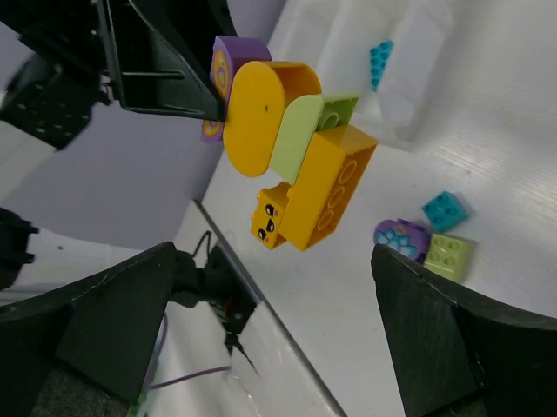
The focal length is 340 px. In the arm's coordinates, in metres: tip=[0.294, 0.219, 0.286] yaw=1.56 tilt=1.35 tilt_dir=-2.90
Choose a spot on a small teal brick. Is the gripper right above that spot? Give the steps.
Small teal brick: at (446, 212)
Going straight down, the gripper lands at: (501, 294)
Gap right in the image ~ -0.029 m
Gap up in the image ~ 0.084 m
Image right, in the arm's axes = (cos(yaw), sin(yaw)) = (cos(1.56), sin(1.56)) = (0.011, 1.000)
Image up, in the arm's axes = (-sin(yaw), cos(yaw)) = (-1.000, 0.011)
Move = gap right * image right + gap up * image up = -0.029 * (0.011, 1.000) + 0.084 * (-1.000, 0.011) = (-0.084, -0.028) m
Target = tip + move = (0.294, 0.219) + (-0.084, -0.028) = (0.210, 0.191) m
Distance to move = sqrt((-0.084)**2 + (-0.028)**2) = 0.089 m
Lined up (within 0.02 m)? 0.089 >= 0.02, so no
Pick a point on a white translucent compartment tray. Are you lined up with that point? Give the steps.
White translucent compartment tray: at (332, 35)
Going straight down, the gripper lands at: (501, 294)
Gap right in the image ~ -0.106 m
Gap up in the image ~ 0.340 m
Image right, in the arm's axes = (cos(yaw), sin(yaw)) = (cos(1.56), sin(1.56)) = (0.011, 1.000)
Image up, in the arm's axes = (-sin(yaw), cos(yaw)) = (-1.000, 0.011)
Move = gap right * image right + gap up * image up = -0.106 * (0.011, 1.000) + 0.340 * (-1.000, 0.011) = (-0.341, -0.102) m
Target = tip + move = (0.294, 0.219) + (-0.341, -0.102) = (-0.047, 0.117) m
Distance to move = sqrt((-0.341)**2 + (-0.102)**2) = 0.356 m
Lined up (within 0.02 m)? 0.356 >= 0.02, so no
